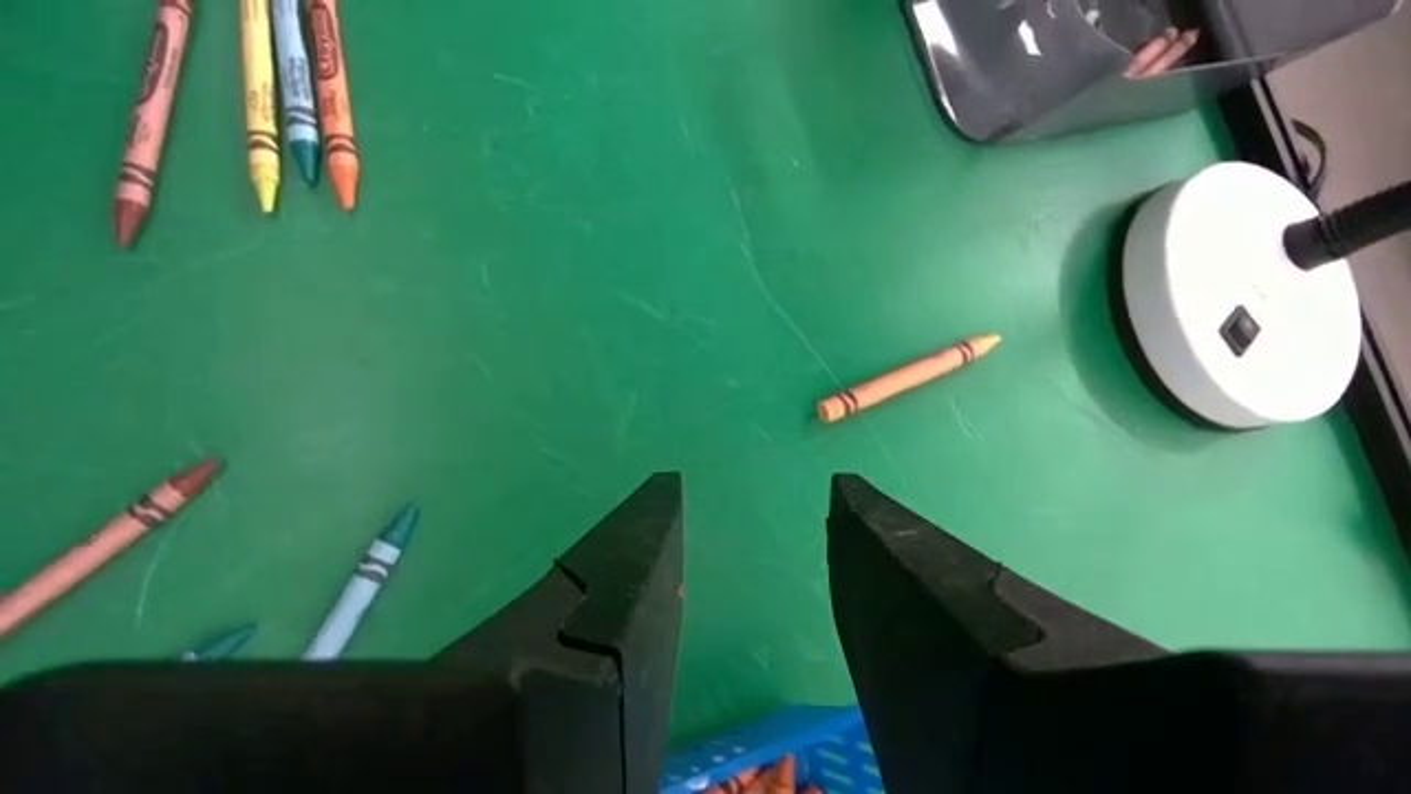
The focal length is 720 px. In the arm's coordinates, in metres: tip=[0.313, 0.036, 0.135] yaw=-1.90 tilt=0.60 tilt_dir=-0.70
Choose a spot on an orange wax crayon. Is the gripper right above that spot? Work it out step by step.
Orange wax crayon: at (139, 190)
Spot straight below the gripper: (632, 524)
Offset right in the picture ≈ -0.153 m
Offset up in the picture ≈ 0.097 m
Picture right, in the arm's axes = (cos(yaw), sin(yaw)) = (cos(-1.90), sin(-1.90)) = (-0.323, -0.946)
Picture up, in the arm's axes = (-sin(yaw), cos(yaw)) = (0.946, -0.323)
Move = offset right · picture right + offset up · picture up = -0.153 · (-0.323, -0.946) + 0.097 · (0.946, -0.323) = (0.141, 0.113) m
Target = tip + move = (0.313, 0.036) + (0.141, 0.113) = (0.454, 0.149) m
Length of the move = √(0.141² + 0.113²) = 0.181 m
Lined up (within 0.02 m)? 0.181 ≥ 0.02, so no
